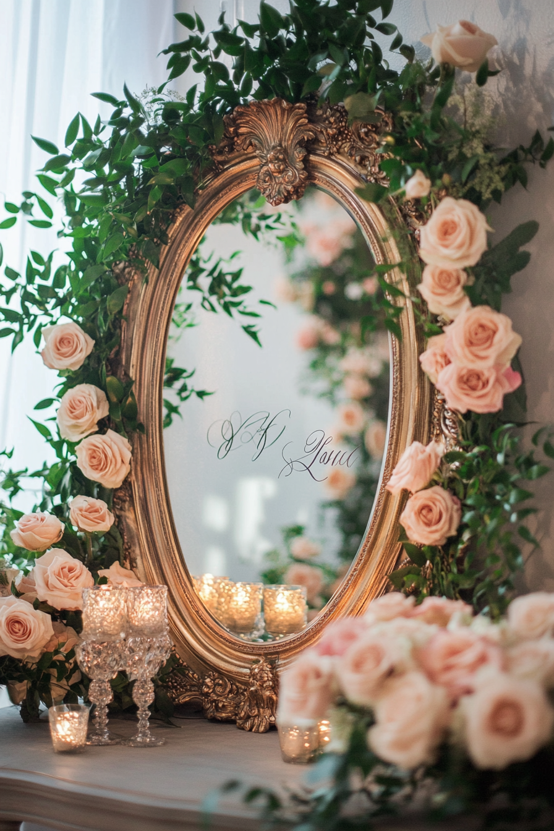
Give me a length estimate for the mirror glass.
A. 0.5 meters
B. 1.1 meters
A

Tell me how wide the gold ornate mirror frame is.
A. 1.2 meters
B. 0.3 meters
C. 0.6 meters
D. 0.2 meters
B

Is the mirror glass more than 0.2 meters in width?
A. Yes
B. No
A

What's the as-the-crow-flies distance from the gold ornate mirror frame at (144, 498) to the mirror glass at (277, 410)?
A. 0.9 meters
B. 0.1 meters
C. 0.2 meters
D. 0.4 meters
C

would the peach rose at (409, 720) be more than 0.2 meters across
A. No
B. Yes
A

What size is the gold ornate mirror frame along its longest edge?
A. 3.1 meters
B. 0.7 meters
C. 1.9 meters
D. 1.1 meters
B

